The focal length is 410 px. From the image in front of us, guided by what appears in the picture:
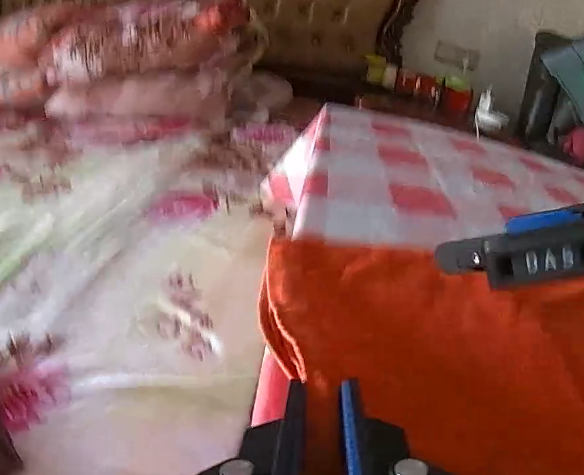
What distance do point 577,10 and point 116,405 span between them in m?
1.909

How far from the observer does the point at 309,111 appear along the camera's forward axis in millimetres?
1372

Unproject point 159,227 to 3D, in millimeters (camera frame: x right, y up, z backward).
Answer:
(-220, 21, -660)

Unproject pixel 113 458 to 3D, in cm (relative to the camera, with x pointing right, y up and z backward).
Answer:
(-17.5, -20.0, -32.2)

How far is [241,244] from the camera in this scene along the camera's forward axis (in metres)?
0.645

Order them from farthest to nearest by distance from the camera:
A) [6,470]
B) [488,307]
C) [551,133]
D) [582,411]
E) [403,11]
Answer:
[403,11], [551,133], [6,470], [488,307], [582,411]

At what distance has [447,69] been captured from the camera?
1463mm

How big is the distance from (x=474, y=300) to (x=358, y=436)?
6.47 inches

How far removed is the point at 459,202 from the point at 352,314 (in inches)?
8.67

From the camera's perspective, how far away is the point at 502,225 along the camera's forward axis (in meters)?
0.341

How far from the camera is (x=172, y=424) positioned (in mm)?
368

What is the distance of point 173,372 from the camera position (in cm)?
42.3

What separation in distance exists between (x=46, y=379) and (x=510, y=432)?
0.447m

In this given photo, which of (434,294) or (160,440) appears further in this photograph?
(160,440)

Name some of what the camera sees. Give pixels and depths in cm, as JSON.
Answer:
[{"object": "red-and-white checkered sheet", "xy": [395, 174], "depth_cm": 40.5}, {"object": "floral bedspread", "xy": [63, 227], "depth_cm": 63.4}, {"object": "orange fleece pants", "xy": [494, 360], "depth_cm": 19.3}]

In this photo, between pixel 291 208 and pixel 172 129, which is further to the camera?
pixel 172 129

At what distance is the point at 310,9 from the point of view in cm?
138.3

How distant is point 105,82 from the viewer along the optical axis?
1083 millimetres
